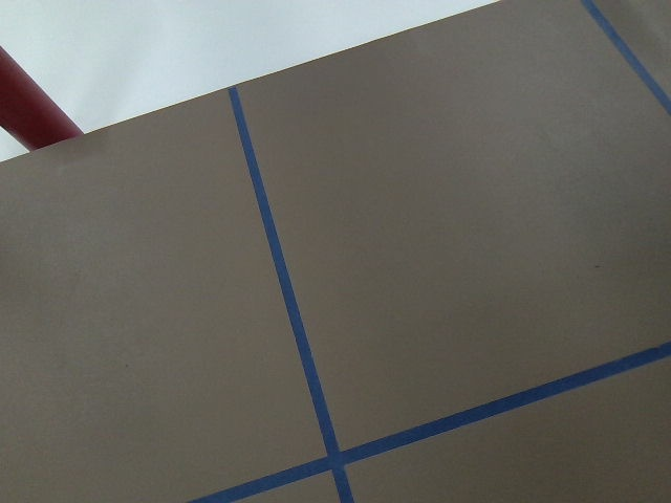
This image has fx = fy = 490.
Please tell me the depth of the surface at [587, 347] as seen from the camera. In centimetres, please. 38.7
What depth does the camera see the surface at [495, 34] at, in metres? 0.523
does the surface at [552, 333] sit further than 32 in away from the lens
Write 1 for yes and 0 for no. 0
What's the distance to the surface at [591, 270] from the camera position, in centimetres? 41.1
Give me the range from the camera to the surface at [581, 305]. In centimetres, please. 40.0
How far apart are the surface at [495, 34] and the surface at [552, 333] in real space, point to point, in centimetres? 32.8
